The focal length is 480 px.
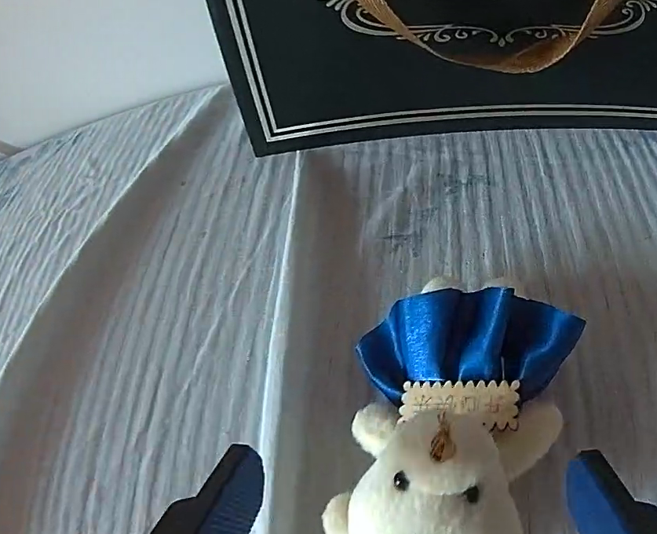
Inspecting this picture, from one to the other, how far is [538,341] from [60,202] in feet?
1.006

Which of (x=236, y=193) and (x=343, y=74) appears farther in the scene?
(x=236, y=193)

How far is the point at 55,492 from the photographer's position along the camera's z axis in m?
0.167

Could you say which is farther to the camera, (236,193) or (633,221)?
(236,193)

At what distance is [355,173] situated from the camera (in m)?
0.245

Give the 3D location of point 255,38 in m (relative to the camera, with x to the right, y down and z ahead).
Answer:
(-0.038, -0.110, 0.212)

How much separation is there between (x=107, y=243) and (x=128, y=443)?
115mm

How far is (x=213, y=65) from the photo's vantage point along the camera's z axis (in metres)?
0.344

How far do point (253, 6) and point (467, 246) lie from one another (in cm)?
14.8

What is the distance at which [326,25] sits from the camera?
0.205 m

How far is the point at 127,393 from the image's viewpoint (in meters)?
0.190

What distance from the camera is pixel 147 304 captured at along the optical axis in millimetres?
219

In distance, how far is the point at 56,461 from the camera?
0.579 feet

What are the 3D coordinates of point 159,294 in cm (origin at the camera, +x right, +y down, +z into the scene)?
(-8.1, 1.1, 22.2)

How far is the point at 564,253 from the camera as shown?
0.190 meters

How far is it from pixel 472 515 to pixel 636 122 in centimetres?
24.3

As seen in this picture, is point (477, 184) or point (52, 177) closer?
point (477, 184)

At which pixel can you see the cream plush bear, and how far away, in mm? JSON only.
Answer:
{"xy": [440, 513], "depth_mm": 103}
